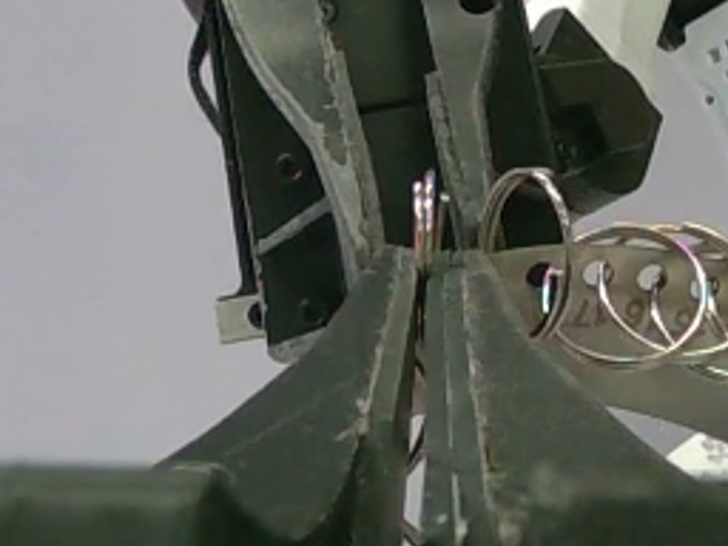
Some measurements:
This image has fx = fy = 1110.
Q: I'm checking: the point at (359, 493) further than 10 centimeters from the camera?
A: No.
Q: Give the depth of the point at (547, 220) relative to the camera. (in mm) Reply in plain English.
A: Along the camera's viewing axis, the point at (547, 220) is 227 millimeters out.
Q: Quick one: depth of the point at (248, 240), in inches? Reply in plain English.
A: The distance from the camera to the point at (248, 240) is 9.5 inches.
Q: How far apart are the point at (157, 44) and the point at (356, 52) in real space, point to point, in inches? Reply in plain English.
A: The distance of the point at (157, 44) from the point at (356, 52) is about 22.0 inches.
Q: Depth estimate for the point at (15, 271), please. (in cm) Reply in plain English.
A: In camera coordinates, the point at (15, 271) has a depth of 84.0 centimeters.
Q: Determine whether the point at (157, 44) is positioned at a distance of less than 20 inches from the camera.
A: No.
